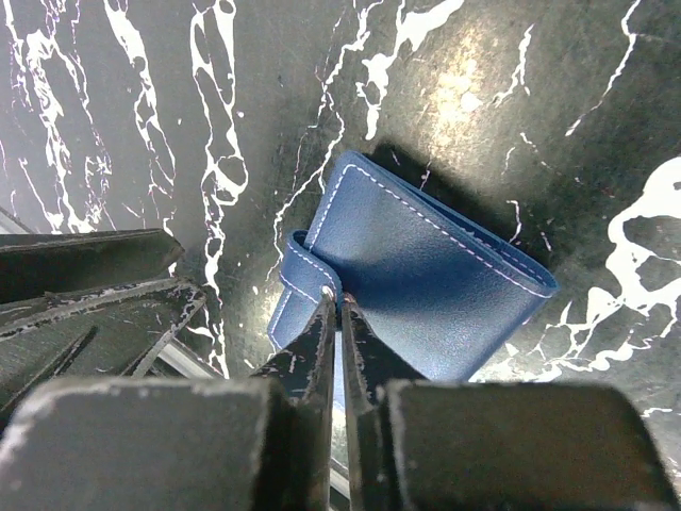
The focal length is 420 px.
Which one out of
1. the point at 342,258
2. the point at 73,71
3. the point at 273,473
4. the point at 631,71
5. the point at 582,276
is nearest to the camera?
the point at 273,473

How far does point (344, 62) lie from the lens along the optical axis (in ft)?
0.44

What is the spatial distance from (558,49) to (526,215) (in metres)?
0.04

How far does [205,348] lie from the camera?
0.842 ft

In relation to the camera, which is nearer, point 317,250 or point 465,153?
point 465,153

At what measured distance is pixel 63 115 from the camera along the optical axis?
0.24m

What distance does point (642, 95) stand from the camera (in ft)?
0.32

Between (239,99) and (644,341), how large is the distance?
16.2 cm

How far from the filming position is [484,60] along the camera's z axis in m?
0.11

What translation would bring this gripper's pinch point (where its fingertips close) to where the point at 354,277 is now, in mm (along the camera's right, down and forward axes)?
(5, -13, -6)

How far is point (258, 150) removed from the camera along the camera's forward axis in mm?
170

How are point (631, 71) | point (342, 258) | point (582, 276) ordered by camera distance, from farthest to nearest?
point (342, 258)
point (582, 276)
point (631, 71)

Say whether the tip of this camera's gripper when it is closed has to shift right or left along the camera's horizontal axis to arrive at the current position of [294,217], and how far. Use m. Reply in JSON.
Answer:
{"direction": "left", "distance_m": 0.019}

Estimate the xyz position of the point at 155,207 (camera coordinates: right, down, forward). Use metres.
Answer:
(-0.102, -0.029, 0.225)

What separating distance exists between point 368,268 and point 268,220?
0.208 feet

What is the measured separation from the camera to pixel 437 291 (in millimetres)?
129

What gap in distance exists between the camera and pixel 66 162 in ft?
0.84

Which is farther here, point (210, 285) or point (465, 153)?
point (210, 285)

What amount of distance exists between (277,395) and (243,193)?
15.7 cm

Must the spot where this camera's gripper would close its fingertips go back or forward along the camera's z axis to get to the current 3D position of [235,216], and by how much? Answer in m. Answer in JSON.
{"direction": "forward", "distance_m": 0.044}

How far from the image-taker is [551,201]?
11.9cm

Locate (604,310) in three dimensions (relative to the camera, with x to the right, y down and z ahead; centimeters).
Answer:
(7.7, 1.5, 12.3)

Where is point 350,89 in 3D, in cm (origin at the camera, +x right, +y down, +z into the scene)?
(0.2, -5.7, 13.8)

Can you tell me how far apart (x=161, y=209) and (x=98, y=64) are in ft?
0.25

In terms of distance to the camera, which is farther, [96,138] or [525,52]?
[96,138]

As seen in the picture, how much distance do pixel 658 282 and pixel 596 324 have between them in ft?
0.07

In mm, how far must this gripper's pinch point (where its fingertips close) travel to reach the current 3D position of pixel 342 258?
21
